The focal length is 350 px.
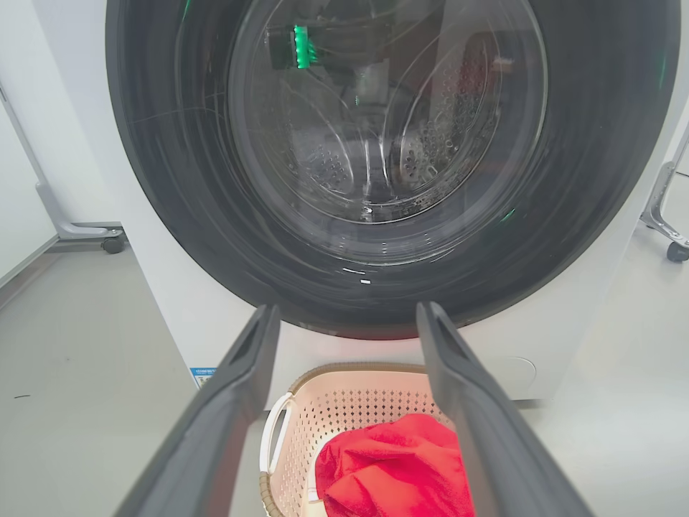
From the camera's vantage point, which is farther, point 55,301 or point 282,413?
point 55,301

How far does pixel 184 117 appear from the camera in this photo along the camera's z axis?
31.1 cm

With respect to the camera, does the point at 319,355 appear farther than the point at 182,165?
Yes

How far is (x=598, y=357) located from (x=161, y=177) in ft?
2.65

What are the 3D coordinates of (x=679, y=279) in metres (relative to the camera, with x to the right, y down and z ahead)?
(0.876, 0.054, 0.878)

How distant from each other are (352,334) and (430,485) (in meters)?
0.19

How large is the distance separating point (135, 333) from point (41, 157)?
1.973ft

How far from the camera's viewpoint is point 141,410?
61.0 cm

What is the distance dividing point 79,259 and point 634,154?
4.458 ft

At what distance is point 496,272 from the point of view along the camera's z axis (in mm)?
375

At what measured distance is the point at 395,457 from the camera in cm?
40.6

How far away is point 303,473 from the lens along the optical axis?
462 mm

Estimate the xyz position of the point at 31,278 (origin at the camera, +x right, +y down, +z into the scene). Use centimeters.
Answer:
(-93.3, 6.0, 101.0)

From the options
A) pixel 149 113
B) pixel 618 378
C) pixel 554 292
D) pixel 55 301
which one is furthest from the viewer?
pixel 55 301

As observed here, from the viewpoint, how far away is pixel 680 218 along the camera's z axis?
3.837 feet

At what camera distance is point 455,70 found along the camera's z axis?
33.8 centimetres

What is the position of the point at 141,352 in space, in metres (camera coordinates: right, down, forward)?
(-0.438, 0.204, 0.734)

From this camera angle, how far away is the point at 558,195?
0.34 metres

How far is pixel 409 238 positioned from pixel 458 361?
0.36 meters

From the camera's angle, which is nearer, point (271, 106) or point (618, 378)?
point (271, 106)

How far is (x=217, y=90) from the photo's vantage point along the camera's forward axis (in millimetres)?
315

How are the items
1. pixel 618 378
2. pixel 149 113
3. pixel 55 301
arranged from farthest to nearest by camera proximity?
pixel 55 301, pixel 618 378, pixel 149 113

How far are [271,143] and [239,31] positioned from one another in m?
0.10
